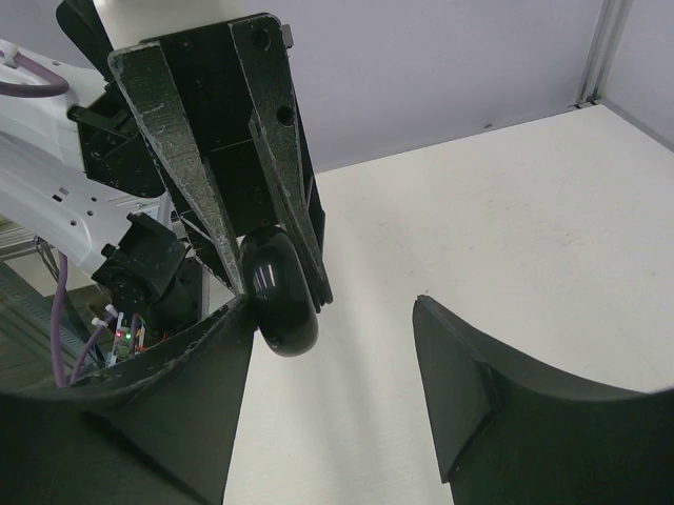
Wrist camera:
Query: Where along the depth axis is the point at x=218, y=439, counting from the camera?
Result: It's roughly 106 millimeters from the lens.
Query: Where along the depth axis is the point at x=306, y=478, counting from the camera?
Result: It's roughly 374 millimeters from the lens.
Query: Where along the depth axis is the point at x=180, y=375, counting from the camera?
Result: It's roughly 80 millimeters from the lens.
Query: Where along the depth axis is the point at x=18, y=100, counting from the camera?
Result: It's roughly 281 millimeters from the lens.
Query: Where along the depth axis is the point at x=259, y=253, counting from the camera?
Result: It's roughly 138 millimeters from the lens.
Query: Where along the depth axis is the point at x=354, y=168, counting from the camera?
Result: It's roughly 686 millimeters from the lens.
